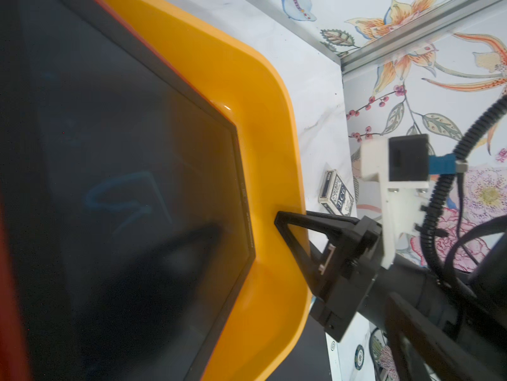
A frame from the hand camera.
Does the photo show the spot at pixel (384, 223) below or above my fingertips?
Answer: above
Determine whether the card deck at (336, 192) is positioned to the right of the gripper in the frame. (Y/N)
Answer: Y
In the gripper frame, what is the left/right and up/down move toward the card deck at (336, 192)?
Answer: right: 9.8 centimeters / down: 9.2 centimeters
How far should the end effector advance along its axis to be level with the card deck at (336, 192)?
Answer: 27.0 centimeters
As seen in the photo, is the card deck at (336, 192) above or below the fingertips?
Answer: above
